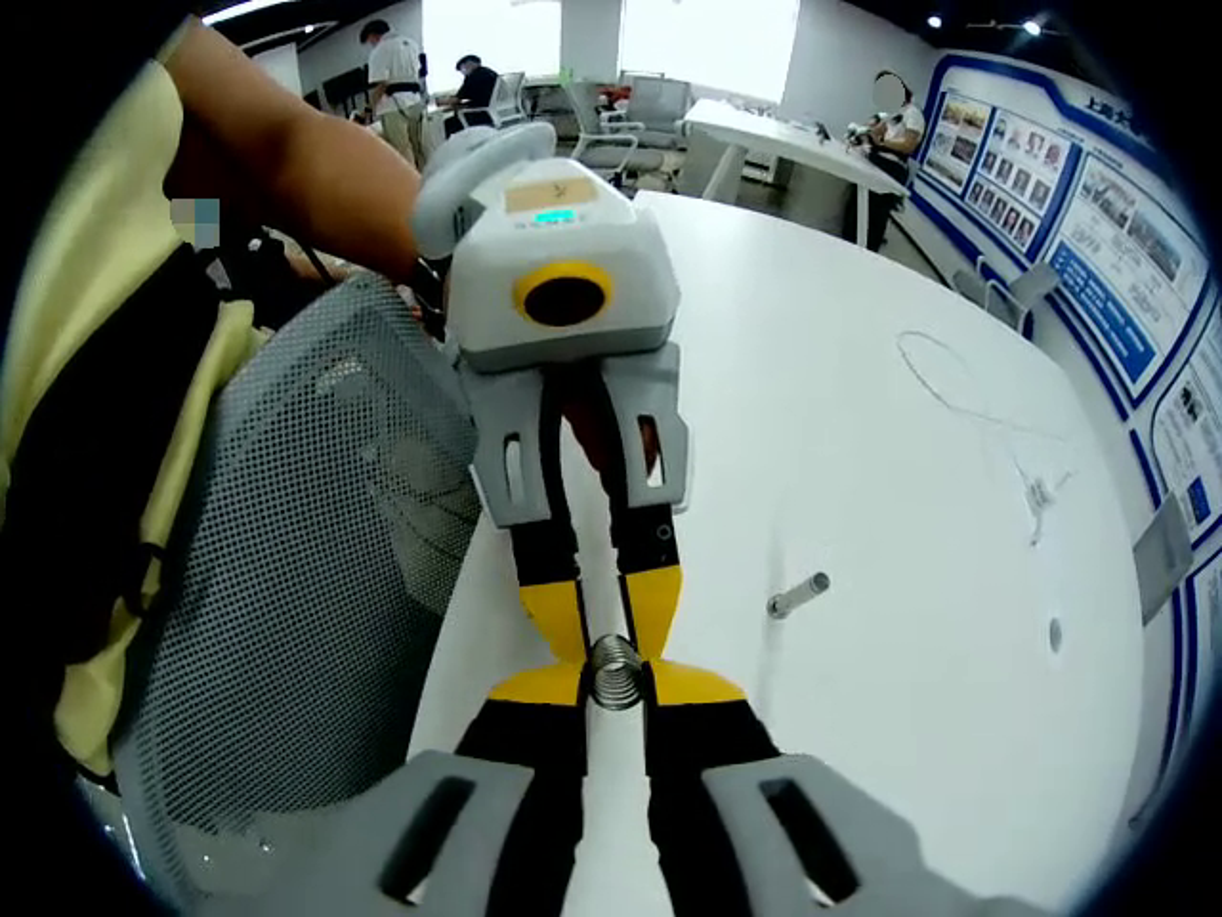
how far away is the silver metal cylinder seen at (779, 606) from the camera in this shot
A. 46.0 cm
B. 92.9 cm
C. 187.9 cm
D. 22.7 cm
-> D
